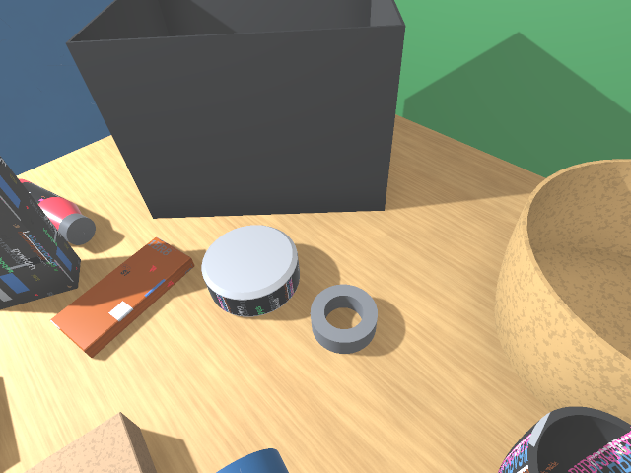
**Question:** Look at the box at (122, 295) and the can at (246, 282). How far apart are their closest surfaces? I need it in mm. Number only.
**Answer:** 22

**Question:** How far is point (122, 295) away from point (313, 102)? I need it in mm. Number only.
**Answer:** 237

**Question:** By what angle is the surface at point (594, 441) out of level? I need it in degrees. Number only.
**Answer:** 88

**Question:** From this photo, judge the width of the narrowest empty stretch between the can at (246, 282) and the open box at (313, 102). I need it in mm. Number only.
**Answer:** 46

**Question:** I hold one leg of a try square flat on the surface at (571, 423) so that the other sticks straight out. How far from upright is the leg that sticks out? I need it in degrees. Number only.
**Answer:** 90

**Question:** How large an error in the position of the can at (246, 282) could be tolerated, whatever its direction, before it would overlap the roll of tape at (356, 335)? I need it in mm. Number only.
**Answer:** 25

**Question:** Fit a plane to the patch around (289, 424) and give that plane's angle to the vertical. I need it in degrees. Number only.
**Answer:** 90

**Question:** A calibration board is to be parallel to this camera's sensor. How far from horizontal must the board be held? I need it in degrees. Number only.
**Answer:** 43

